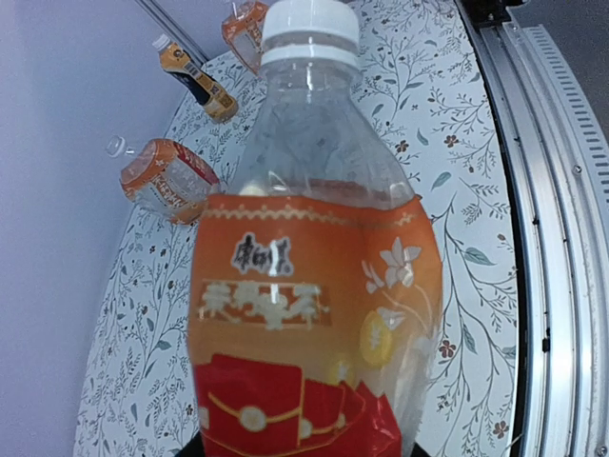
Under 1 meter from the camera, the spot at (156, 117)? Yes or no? Yes
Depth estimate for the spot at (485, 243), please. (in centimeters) Its depth is about 28.5 centimeters.
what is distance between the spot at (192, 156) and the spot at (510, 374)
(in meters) Close to 0.473 meters.
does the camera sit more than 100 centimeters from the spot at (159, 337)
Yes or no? No
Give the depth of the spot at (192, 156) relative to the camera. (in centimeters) Close to 45.3 centimeters.
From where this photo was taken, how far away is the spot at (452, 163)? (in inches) Close to 13.4 inches.
